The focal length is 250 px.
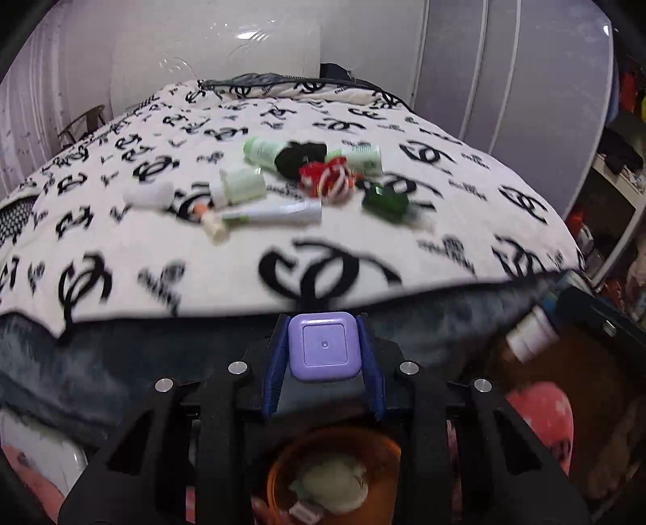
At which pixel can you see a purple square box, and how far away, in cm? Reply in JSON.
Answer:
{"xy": [323, 346], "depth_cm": 10.2}

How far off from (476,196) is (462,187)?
29 millimetres

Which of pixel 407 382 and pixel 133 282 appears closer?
pixel 407 382

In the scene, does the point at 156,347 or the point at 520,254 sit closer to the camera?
the point at 156,347

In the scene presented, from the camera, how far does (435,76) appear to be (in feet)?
5.767

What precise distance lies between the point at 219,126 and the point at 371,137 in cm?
37.3

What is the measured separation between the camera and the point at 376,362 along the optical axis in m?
0.084

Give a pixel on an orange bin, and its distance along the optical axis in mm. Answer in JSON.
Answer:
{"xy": [282, 464], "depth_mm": 298}

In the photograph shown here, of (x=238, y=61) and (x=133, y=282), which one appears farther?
(x=238, y=61)

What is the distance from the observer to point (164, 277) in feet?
0.636

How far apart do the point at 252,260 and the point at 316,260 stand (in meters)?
0.058

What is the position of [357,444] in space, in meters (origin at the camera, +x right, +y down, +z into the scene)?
(0.059, 0.340, 0.372)

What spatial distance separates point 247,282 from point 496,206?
0.379 m

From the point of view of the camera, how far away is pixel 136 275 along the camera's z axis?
193mm

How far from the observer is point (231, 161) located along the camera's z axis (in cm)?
37.4

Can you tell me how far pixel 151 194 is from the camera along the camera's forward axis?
10.26 inches

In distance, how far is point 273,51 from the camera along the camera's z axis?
1405mm

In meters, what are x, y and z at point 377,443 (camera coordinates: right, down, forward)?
(0.088, 0.307, 0.332)

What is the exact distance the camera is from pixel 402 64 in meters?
1.850
